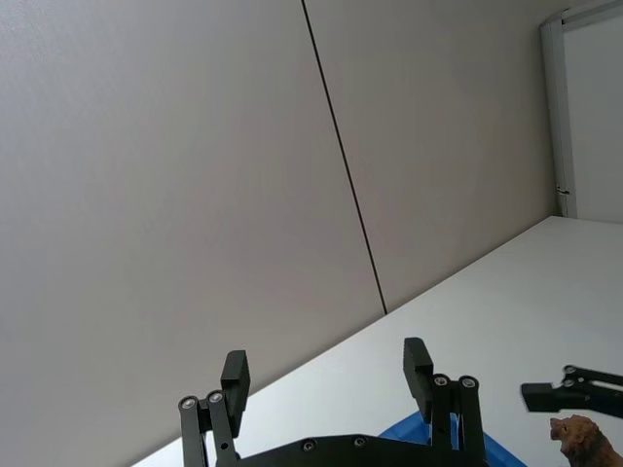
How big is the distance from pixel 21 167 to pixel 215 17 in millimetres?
259

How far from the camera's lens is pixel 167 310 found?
0.45m

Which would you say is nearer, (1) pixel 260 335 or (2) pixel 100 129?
(2) pixel 100 129

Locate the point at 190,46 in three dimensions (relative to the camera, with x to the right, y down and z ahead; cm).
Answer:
(-13.8, -20.4, 42.7)

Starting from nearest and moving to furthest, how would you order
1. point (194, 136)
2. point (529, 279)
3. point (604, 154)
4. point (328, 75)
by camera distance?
point (194, 136) < point (328, 75) < point (529, 279) < point (604, 154)

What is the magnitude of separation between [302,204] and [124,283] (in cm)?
23.5

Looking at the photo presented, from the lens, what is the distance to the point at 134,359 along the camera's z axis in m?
0.44

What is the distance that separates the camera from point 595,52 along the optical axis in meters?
0.59

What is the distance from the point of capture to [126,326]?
1.428ft

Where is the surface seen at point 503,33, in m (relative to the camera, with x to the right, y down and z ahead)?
(0.319, -0.325, 0.635)

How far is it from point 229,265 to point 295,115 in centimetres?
20.9

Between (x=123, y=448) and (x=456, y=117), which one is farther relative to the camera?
(x=456, y=117)

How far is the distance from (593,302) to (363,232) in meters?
0.32

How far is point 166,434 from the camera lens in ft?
1.56

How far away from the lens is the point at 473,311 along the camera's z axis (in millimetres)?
553

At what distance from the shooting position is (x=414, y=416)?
12.77 inches

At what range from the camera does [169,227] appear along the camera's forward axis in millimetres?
442

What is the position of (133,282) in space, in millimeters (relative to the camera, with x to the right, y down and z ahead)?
(-203, 62, 433)

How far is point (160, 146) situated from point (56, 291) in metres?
0.19

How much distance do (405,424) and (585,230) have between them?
0.56 metres

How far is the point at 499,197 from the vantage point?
2.279 ft

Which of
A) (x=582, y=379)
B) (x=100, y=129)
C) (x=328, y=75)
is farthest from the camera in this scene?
(x=328, y=75)

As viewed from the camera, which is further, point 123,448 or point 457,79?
point 457,79
